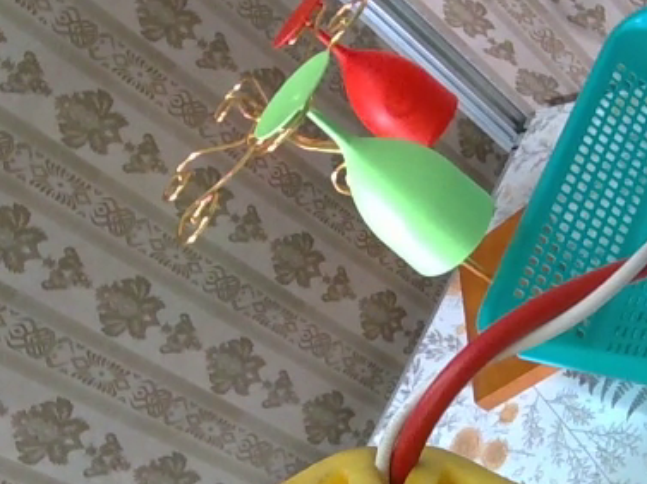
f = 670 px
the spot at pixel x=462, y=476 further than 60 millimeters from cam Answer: yep
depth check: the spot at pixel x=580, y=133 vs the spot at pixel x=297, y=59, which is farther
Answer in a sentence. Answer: The spot at pixel x=297, y=59 is further away.
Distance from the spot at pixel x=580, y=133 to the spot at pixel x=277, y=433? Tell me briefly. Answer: Roughly 475 millimeters.
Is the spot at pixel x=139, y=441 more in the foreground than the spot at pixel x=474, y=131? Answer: yep
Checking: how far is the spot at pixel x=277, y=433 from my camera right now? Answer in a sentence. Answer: I'd say 790 millimeters.
